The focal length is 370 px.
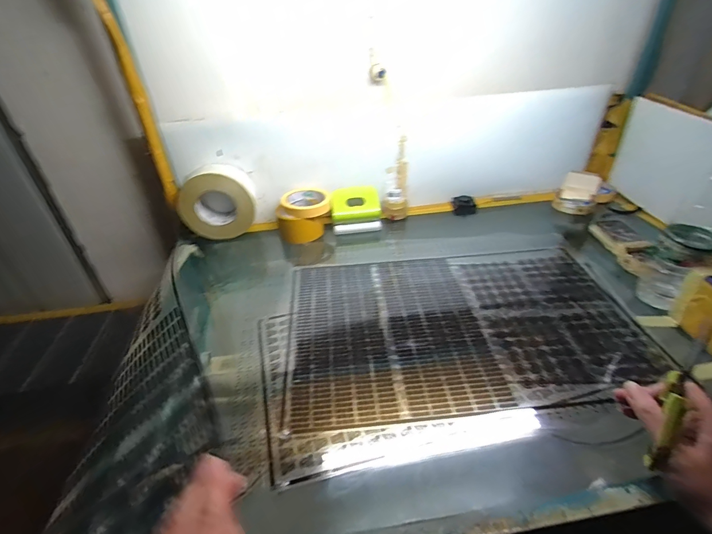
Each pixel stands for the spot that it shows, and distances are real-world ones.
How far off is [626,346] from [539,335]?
0.111 meters

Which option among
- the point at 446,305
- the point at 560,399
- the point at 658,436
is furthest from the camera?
the point at 446,305

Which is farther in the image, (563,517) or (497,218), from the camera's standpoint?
(497,218)

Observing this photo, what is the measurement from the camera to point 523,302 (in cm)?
59.2

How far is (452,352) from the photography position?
51.3 cm

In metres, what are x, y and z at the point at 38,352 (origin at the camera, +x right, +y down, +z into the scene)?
(-0.756, 0.204, 0.884)

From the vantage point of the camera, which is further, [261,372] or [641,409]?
[261,372]

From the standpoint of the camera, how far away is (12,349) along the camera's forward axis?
0.880m

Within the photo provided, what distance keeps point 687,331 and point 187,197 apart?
0.873 m

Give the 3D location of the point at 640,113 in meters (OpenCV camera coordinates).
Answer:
(0.623, -0.337, 0.813)

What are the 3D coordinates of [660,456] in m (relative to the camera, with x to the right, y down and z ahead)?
(0.278, 0.174, 0.339)

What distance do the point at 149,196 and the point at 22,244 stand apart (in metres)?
0.387

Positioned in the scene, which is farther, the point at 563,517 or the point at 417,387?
the point at 417,387

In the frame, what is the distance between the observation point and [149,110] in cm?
67.3

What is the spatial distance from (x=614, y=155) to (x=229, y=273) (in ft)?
3.268

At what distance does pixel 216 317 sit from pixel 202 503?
2.526 feet

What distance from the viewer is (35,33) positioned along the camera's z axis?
0.662 metres

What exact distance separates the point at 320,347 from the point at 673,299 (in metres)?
0.526

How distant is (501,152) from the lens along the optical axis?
110.1 cm

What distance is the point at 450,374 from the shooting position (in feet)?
1.580

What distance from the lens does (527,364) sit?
1.608 ft

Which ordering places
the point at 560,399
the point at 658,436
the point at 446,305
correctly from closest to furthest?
the point at 658,436 → the point at 560,399 → the point at 446,305

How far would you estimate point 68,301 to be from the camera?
1.004 meters
